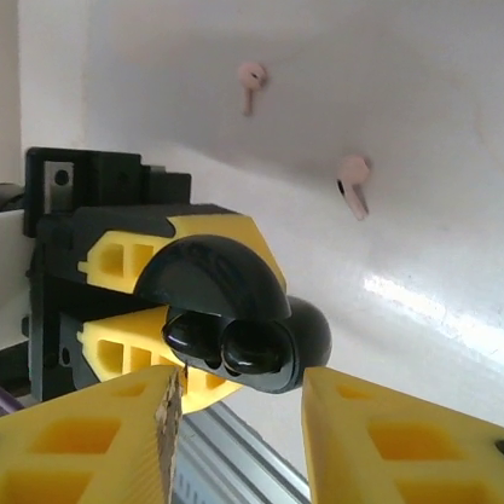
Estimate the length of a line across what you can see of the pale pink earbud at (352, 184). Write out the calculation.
Real size ≈ 2.8 cm
Edges: (352, 210), (354, 155)
Size in pixels = √((354 − 352)² + (210 − 155)²) = 55 px
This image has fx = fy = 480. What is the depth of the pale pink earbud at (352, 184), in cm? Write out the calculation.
Distance from the camera = focal length × real size ÷ size in pixels = 480 × 2.8 ÷ 55 = 24.4 cm
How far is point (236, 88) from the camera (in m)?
0.31
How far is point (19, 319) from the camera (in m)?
0.18
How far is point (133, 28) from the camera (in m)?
0.40
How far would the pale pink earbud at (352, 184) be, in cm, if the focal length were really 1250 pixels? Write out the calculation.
Distance from the camera = focal length × real size ÷ size in pixels = 1250 × 2.8 ÷ 55 = 63.6 cm
